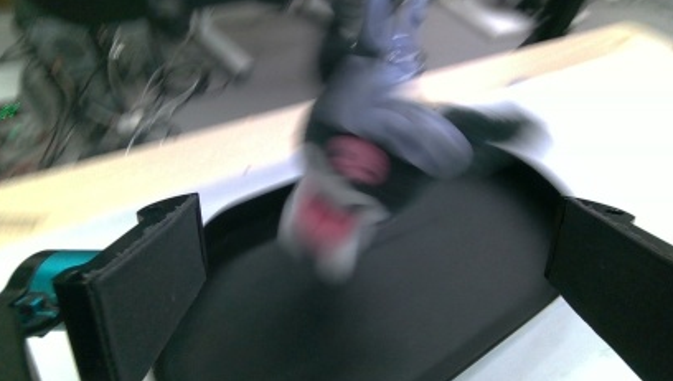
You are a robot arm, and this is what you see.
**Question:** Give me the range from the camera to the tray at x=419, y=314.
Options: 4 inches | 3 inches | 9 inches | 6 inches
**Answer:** 9 inches

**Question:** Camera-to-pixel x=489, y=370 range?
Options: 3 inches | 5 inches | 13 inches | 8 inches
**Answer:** 8 inches

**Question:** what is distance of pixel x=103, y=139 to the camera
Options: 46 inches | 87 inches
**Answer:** 46 inches

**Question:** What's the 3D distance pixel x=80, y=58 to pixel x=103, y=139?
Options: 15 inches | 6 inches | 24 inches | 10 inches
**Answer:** 10 inches

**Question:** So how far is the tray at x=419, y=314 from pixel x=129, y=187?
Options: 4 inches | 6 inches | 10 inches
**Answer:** 10 inches

